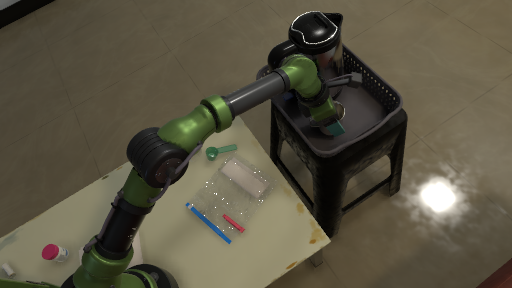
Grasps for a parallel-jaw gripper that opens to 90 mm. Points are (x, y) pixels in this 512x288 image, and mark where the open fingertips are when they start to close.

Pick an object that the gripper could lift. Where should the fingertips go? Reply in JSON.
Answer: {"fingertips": [[221, 213], [246, 233]]}

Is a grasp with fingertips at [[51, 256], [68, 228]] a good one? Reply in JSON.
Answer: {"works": false, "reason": "finger_hits_object"}

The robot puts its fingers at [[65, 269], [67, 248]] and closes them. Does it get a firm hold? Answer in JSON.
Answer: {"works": false, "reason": "slips"}

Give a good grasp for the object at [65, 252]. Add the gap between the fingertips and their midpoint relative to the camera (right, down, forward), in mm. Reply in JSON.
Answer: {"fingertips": [[51, 265], [62, 242]], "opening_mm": 59, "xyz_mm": [-521, 288, 858]}

